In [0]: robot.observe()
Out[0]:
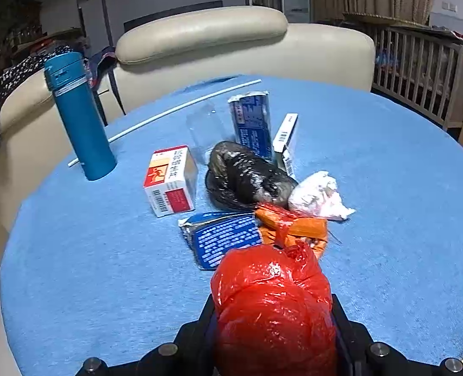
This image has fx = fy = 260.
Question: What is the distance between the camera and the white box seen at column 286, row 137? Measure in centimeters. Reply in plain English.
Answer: Roughly 32.2 centimeters from the viewpoint.

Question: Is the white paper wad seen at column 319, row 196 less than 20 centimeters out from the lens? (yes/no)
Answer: No

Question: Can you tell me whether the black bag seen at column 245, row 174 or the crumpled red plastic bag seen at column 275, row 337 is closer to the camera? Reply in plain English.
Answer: Going with the crumpled red plastic bag.

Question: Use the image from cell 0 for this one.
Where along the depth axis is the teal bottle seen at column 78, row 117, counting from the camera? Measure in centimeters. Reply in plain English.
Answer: Depth: 35.7 centimeters.

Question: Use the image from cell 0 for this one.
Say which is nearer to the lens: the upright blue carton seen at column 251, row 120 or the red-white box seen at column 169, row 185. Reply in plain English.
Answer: The red-white box is closer to the camera.

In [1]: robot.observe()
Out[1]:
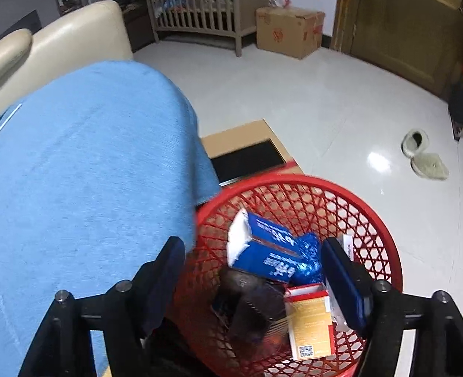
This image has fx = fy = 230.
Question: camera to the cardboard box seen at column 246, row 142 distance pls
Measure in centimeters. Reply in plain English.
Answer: It's roughly 48.4 centimeters from the lens.

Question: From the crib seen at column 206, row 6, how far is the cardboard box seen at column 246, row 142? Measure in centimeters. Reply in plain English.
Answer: They're about 175.1 centimeters apart.

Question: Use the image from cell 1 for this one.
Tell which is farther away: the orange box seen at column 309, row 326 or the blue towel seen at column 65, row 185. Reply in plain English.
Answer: Probably the blue towel.

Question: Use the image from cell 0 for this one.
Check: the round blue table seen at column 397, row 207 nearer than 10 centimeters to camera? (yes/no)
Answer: No

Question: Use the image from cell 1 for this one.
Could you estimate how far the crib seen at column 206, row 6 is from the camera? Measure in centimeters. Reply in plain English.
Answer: Depth: 147.5 centimeters.

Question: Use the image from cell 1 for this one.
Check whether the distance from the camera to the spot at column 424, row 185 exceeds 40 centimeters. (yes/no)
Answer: Yes

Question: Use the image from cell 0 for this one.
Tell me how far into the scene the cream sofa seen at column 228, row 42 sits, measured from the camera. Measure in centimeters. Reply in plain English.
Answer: The cream sofa seen at column 228, row 42 sits about 71.0 centimeters away.

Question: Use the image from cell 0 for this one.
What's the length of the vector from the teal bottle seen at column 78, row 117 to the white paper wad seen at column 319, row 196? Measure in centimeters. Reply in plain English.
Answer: About 37.4 centimeters.

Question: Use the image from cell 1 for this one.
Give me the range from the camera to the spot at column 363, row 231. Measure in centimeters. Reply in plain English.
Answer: About 25.5 centimeters.

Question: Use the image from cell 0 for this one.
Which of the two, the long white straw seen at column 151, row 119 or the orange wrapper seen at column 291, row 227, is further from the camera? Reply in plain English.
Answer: Farther: the long white straw

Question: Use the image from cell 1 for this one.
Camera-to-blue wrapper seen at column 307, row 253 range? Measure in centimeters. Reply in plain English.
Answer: Approximately 28.4 centimeters.

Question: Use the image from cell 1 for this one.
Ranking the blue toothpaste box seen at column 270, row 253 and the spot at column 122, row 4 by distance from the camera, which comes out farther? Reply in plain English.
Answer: The spot at column 122, row 4 is deeper.

